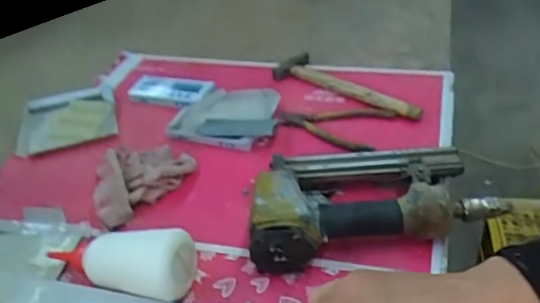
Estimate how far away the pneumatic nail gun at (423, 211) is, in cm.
55.7
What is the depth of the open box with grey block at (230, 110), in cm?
75.5
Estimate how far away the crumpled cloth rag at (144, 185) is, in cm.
65.3
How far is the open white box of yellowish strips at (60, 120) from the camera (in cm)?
80.0
